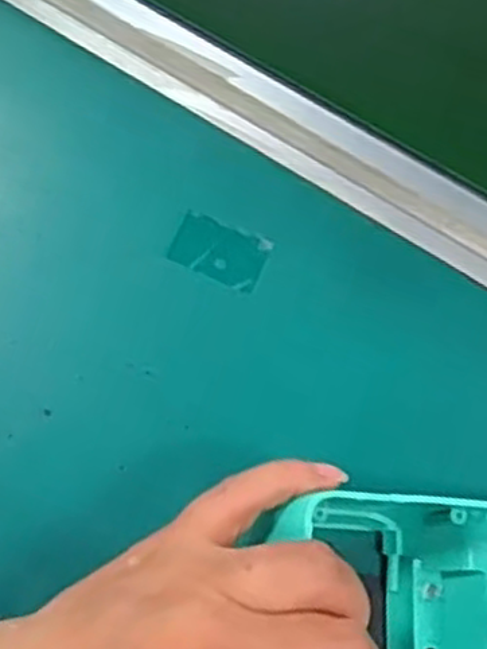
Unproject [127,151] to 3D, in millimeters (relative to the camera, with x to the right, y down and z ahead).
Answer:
(-51, -76, 381)

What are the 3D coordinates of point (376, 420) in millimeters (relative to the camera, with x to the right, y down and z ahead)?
(53, 38, 353)

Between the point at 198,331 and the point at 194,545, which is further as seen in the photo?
the point at 198,331

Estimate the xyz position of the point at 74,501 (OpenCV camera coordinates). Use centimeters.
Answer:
(-6.5, 6.7, 34.2)

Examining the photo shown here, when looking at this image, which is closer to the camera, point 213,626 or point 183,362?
point 213,626

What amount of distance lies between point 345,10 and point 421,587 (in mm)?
799

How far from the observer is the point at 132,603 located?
0.267 metres

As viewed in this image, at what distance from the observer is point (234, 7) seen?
3.237ft

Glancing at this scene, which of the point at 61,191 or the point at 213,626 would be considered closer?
the point at 213,626

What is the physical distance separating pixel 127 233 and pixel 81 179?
0.032m

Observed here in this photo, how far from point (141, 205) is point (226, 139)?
48mm

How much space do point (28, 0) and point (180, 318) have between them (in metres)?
0.169

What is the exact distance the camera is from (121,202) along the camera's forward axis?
376 millimetres

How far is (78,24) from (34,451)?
19.4cm

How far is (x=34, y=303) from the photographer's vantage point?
362mm

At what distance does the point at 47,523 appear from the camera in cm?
34.0

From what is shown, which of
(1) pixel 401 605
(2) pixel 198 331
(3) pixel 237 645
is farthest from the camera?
(2) pixel 198 331

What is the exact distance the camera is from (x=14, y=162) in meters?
0.380

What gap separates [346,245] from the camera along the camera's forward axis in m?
0.369

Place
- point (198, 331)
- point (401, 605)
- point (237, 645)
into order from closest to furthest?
point (237, 645) < point (401, 605) < point (198, 331)

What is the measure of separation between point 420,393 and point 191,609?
0.140 m

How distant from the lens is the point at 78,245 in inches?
14.56

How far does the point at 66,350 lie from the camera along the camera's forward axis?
35.6 centimetres
